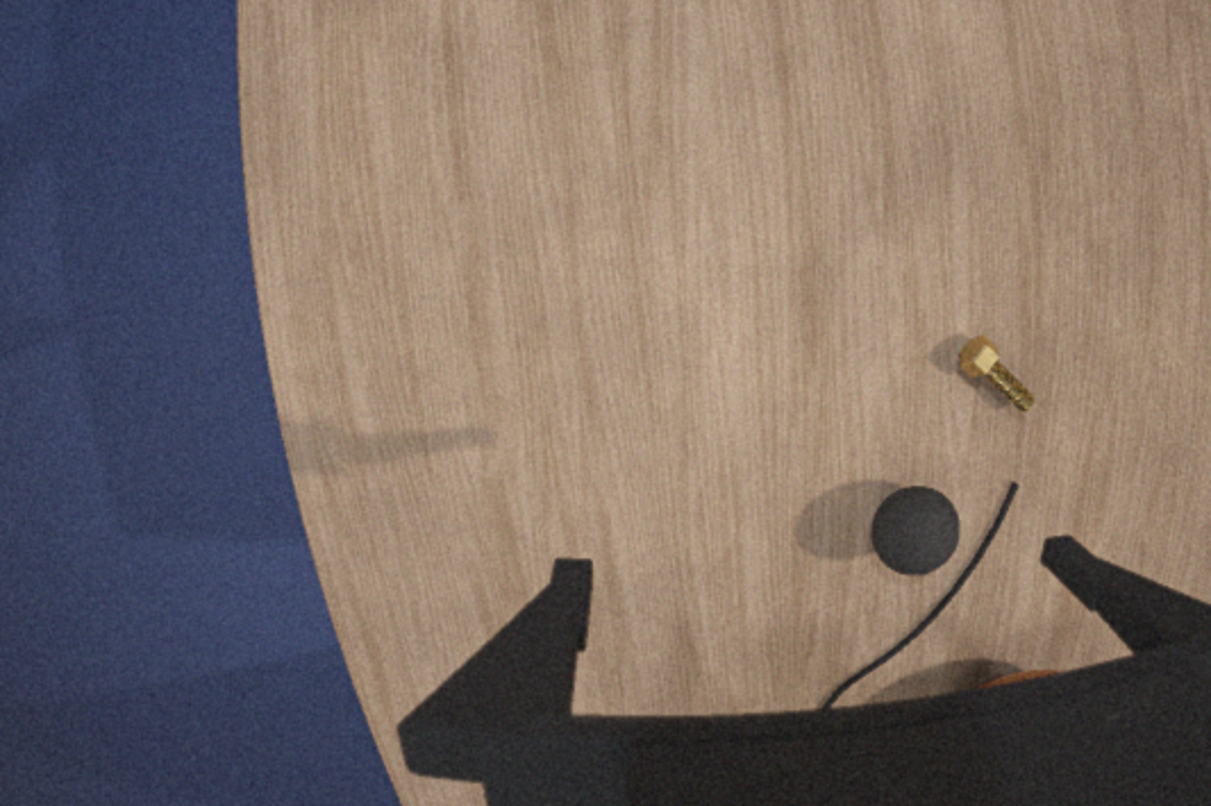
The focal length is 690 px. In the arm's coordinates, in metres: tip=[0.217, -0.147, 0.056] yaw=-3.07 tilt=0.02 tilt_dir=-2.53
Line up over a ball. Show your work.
Ball: at (916, 530)
Going straight down, the gripper lands at: (737, 396)
Error right in the image ≈ 0.072 m
Error up in the image ≈ -0.047 m
Image right, in the arm's axes = (cos(yaw), sin(yaw)) = (cos(-3.07), sin(-3.07)) = (-0.997, -0.072)
Image up, in the arm's axes = (-sin(yaw), cos(yaw)) = (0.072, -0.997)
Move = error right × image right + error up × image up = 0.072 × (-0.997, -0.072) + (-0.047) × (0.072, -0.997) = (-0.075, 0.042) m
New position = tip + move = (0.217, -0.147) + (-0.075, 0.042) = (0.142, -0.105) m
Length of the move = √((-0.075)² + 0.042²) = 0.086 m
Lined up before moving (within 0.02 m)? 0.086 ≥ 0.02, so no
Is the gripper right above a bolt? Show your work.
Bolt: at (984, 362)
Going straight down, the gripper lands at: (737, 396)
Error right in the image ≈ 0.104 m
Error up in the image ≈ 0.019 m
Image right, in the arm's axes = (cos(yaw), sin(yaw)) = (cos(-3.07), sin(-3.07)) = (-0.997, -0.072)
Image up, in the arm's axes = (-sin(yaw), cos(yaw)) = (0.072, -0.997)
Move = error right × image right + error up × image up = 0.104 × (-0.997, -0.072) + 0.019 × (0.072, -0.997) = (-0.102, -0.026) m
New position = tip + move = (0.217, -0.147) + (-0.102, -0.026) = (0.115, -0.173) m
Length of the move = √((-0.102)² + (-0.026)²) = 0.105 m
Lined up (within 0.02 m)? 0.105 ≥ 0.02, so no
